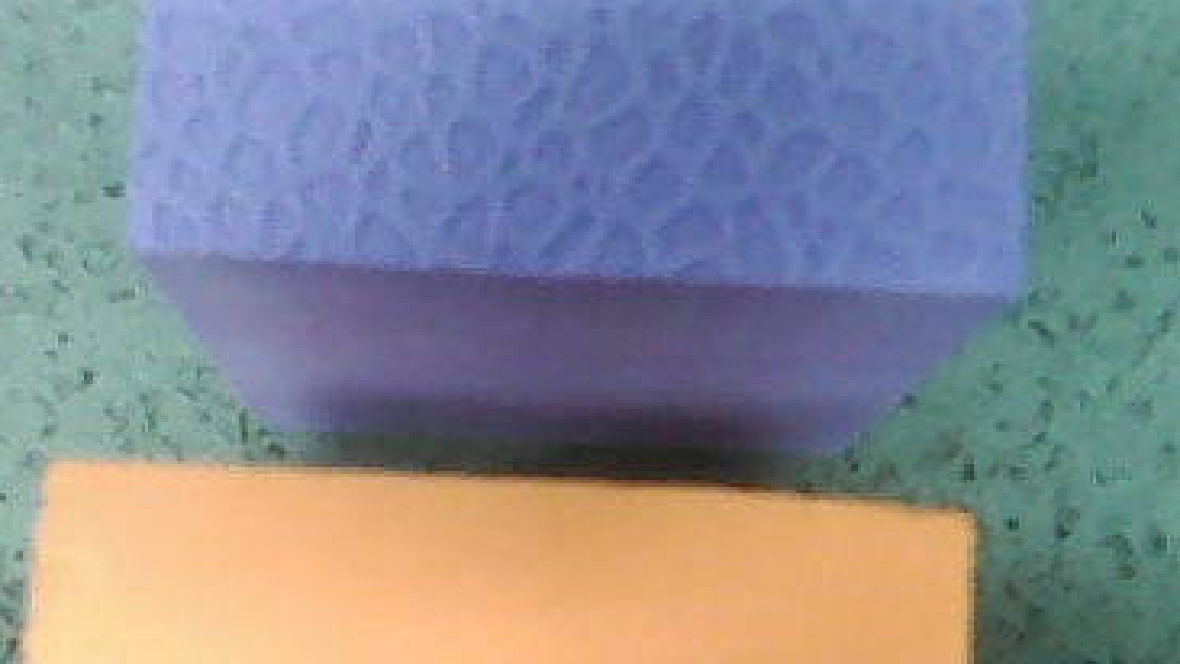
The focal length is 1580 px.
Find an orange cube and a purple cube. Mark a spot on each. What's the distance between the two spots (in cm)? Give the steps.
Orange cube: at (488, 655), depth ≈ 10.0 cm
Purple cube: at (581, 75), depth ≈ 10.8 cm
Gap across the image ≈ 3.9 cm
Depth gap = 10.8 − 10.0 = 0.8 cm
Straight-line distance = √(gap across the image² + depth gap²) = √(3.9² + 0.8²) = 4.0 cm
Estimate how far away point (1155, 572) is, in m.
0.16
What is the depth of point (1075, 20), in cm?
17.0
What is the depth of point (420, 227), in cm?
10.7
